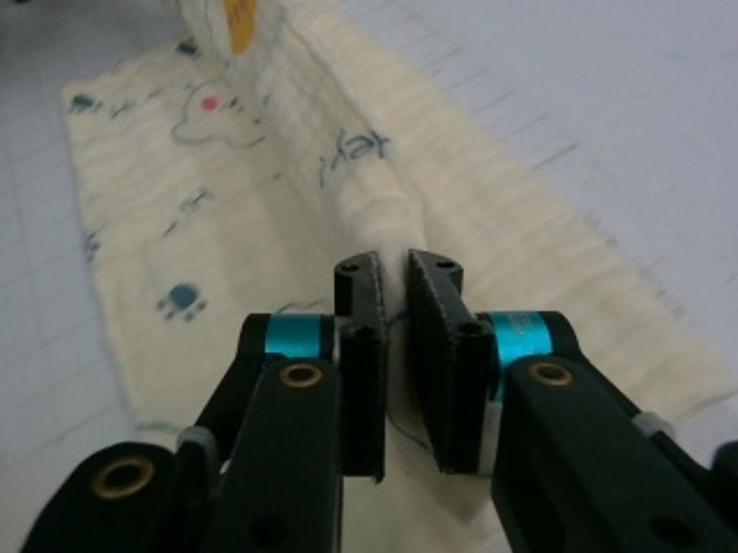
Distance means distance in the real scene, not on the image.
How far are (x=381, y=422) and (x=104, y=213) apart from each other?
7.33 inches

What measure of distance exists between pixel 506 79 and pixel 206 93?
0.474ft

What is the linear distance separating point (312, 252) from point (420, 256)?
0.09 meters

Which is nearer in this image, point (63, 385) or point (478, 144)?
point (63, 385)

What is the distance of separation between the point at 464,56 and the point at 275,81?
9.1 centimetres

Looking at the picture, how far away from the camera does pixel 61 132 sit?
0.25 m

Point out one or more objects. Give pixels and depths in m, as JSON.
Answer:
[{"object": "cloth", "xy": [360, 173], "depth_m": 0.157}]

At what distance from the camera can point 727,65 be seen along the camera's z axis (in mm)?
209

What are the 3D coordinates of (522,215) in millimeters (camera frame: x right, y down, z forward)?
(55, -22, 184)

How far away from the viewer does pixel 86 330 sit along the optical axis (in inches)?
7.16

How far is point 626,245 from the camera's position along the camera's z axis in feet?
0.57

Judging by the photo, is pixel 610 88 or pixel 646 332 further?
pixel 610 88

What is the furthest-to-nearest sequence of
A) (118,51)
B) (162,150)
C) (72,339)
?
(118,51) → (162,150) → (72,339)

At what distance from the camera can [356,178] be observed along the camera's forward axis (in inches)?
6.15

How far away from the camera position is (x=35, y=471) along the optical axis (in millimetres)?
156

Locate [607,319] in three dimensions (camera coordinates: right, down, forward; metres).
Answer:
(0.074, 0.013, 0.160)

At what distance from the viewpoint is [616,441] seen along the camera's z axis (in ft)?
0.18

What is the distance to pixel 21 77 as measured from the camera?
0.930 feet
